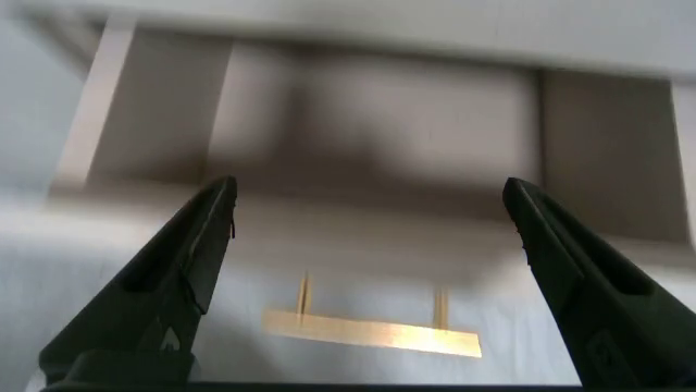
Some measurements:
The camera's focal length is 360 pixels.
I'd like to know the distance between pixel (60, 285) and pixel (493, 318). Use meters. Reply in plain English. Around 0.79 m, point to point.
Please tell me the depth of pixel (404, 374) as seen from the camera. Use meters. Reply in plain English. Estimated at 0.60 m.
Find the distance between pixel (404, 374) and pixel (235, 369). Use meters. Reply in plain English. Roughly 0.29 m.
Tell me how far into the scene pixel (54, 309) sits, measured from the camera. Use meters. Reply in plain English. That's 0.65 m.
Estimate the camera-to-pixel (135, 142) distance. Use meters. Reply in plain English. Pixel (135, 142) sits about 0.24 m away.
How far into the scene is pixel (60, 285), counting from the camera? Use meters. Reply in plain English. About 0.65 m.
